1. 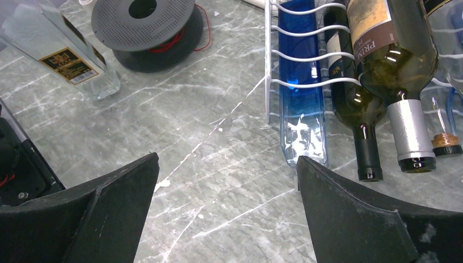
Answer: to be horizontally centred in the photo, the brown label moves left.
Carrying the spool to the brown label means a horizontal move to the right in the frame.
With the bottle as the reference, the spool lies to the left in the picture.
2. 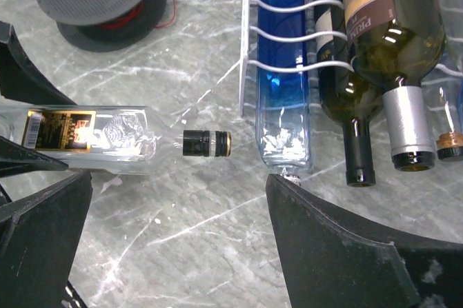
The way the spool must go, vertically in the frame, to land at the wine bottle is down.
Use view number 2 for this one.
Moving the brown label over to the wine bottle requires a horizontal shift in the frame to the left.
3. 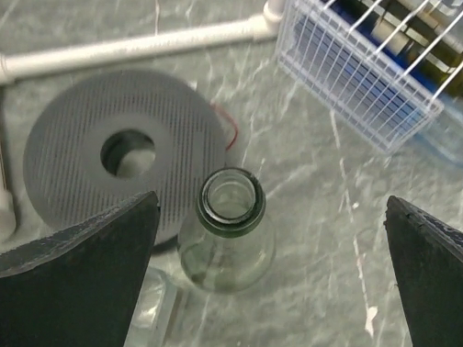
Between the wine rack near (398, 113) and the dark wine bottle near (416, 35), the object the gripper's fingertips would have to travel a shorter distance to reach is the wine rack.
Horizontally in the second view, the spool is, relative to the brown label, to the left.
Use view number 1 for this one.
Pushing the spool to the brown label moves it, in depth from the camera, closer
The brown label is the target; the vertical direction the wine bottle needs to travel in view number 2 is up.
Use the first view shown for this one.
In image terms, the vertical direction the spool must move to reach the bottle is down.
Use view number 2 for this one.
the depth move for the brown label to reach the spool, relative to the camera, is farther
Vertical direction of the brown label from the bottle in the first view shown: up
